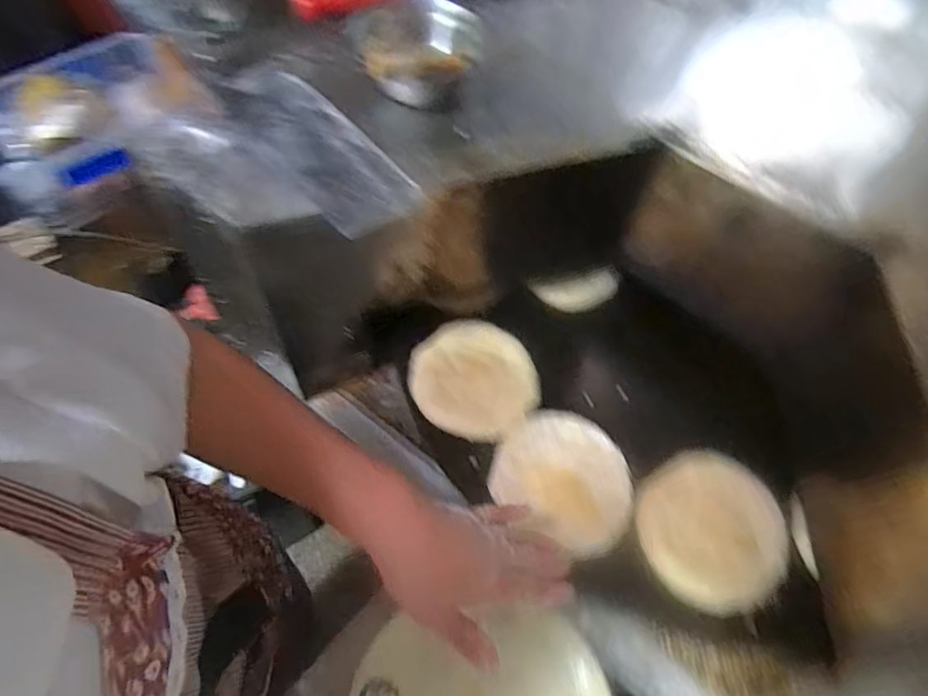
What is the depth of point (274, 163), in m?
0.458
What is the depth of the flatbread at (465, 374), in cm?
63.1
